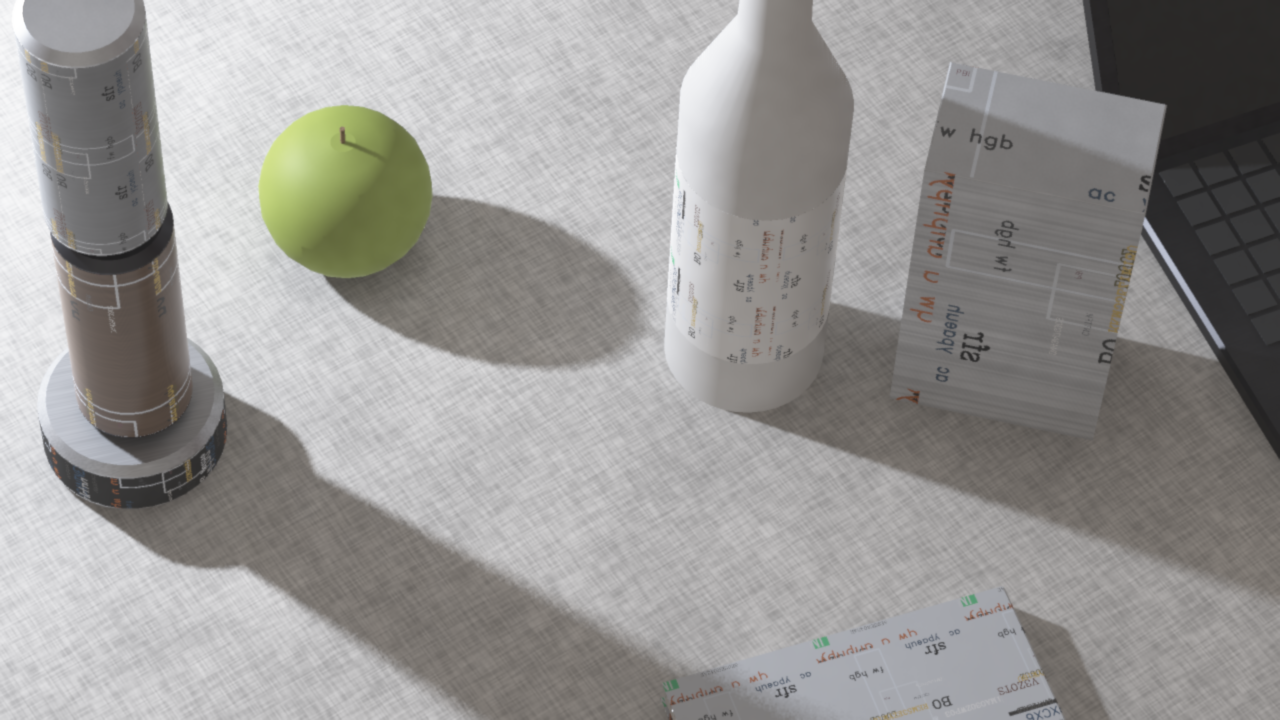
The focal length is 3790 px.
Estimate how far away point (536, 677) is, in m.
1.697
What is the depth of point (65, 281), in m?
1.634
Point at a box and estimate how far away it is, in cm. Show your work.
Pixel: (1024, 249)
Edge pixels: (915, 229), (1131, 273)
Apparent size = sqrt((1131 - 915)^2 + (273 - 229)^2) = 220 px
Actual size ≈ 9.7 cm
Distance = focal length * actual size / apparent size = 3790 * 9.7 / 220 = 167.1 cm
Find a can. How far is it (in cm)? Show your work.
Pixel: (127, 334)
Edge pixels: (66, 333), (184, 314)
Apparent size = sqrt((184 - 66)^2 + (333 - 314)^2) = 120 px
Actual size ≈ 5.2 cm
Distance = focal length * actual size / apparent size = 3790 * 5.2 / 120 = 164.2 cm
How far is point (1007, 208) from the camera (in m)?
1.653
